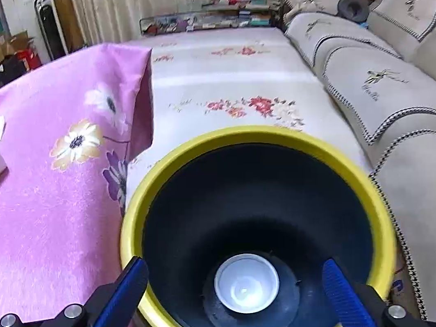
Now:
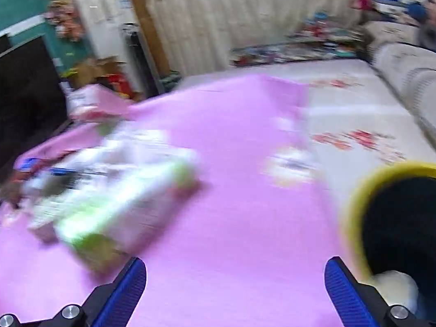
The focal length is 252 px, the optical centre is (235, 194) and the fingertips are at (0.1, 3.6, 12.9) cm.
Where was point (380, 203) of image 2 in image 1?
[194, 175]
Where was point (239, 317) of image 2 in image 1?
out of view
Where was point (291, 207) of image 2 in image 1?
[58, 192]
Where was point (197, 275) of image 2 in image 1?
out of view
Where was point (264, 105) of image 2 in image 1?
[86, 78]
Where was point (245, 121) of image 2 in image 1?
[63, 98]
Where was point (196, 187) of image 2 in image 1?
[4, 176]
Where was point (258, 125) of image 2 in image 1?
[69, 101]
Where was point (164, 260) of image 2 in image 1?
out of view
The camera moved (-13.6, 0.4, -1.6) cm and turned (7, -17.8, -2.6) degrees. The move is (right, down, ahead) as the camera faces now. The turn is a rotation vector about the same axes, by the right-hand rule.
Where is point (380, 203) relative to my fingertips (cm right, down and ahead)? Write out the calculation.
In image 1: (194, 175)
Lens distortion: too large to triangulate
Depth ≈ 27.4 cm
Right of the camera ≈ 17.8 cm
Down from the camera ≈ 1.1 cm
From the fingertips = (right, down, depth) - fingertips = (17.8, 1.1, 27.4) - (0.1, 3.6, 12.9) = (17.7, -2.5, 14.5) cm
Is that point where the fingertips would close? no
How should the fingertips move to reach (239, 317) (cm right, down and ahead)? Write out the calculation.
In image 1: out of view, so can't triangulate
Depth ≈ 16.1 cm
Right of the camera ≈ 0.3 cm
Down from the camera ≈ 8.6 cm
From the fingertips = (right, down, depth) - fingertips = (0.3, 8.6, 16.1) - (0.1, 3.6, 12.9) = (0.2, 5.0, 3.2) cm
Is that point where the fingertips would close? no
